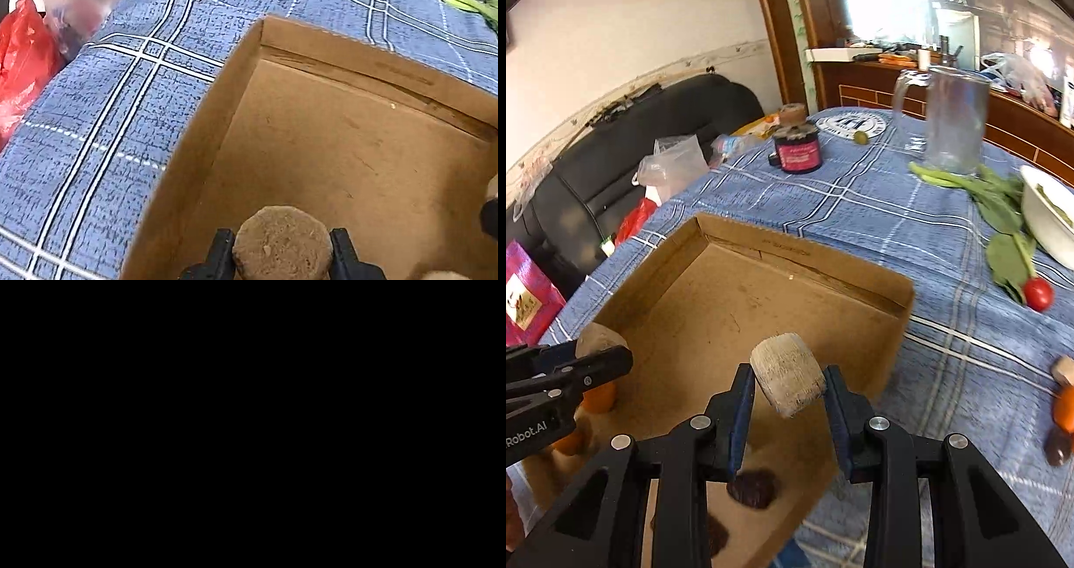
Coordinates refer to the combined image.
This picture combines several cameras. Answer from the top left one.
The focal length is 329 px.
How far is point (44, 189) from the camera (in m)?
0.146
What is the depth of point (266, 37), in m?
0.208
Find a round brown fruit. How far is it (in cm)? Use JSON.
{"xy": [282, 255], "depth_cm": 9.6}
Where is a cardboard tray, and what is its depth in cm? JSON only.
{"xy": [198, 124], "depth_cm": 15.4}
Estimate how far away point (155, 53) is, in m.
0.206
